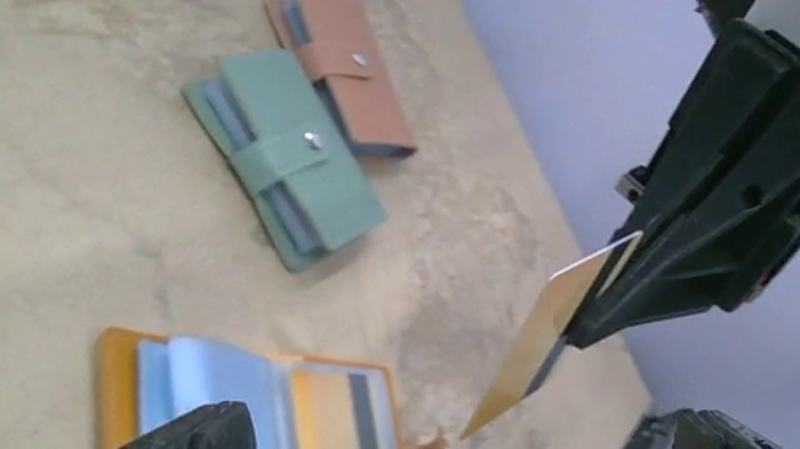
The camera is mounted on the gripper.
If the picture were reflected across its vertical centre line, is the credit card at column 538, row 346 then to the left or right of the brown wallet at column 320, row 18? Left.
Pushing it toward the image centre, which direction does the credit card at column 538, row 346 go: left or right? Left.
Which way should the gripper move sideways to bump into the brown wallet, left or right, from the camera's view? Left.
If a portrait-mode effect kept the foreground crisp and blurred the background, which of the credit card at column 538, row 346 or the brown wallet would end up blurrier? The brown wallet.
If the camera were focused on the brown wallet, would switching to the credit card at column 538, row 346 mean focusing nearer? Yes.
